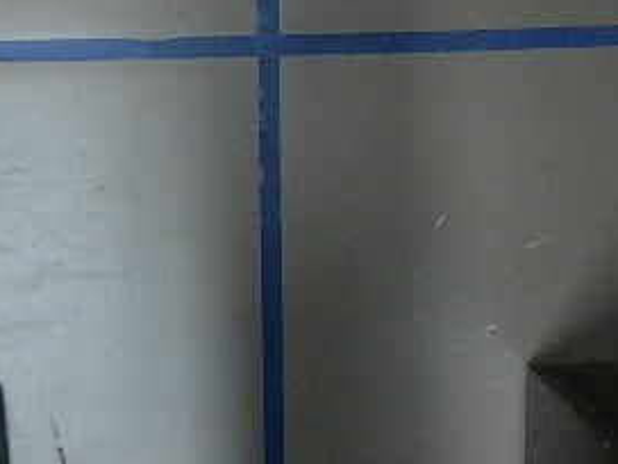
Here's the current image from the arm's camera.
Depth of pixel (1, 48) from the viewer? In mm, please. 458 millimetres
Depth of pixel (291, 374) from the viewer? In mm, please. 510 millimetres
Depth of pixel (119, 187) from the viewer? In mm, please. 479 millimetres
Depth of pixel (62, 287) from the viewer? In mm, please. 486 millimetres
